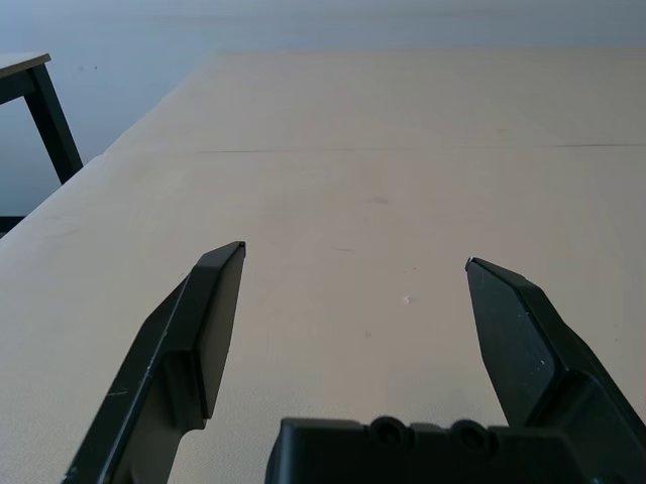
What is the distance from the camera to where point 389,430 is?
0.061 metres

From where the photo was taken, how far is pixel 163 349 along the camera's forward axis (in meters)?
0.077

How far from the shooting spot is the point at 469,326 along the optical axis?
0.634ft

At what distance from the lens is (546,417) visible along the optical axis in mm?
84

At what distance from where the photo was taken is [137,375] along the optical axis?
0.071 m

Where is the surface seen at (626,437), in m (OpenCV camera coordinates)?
(0.052, 0.033, 0.069)

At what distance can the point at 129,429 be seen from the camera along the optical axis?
62mm

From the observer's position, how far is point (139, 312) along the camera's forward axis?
0.699 ft

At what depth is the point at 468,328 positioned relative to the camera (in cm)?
19.2

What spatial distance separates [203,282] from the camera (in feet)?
0.313
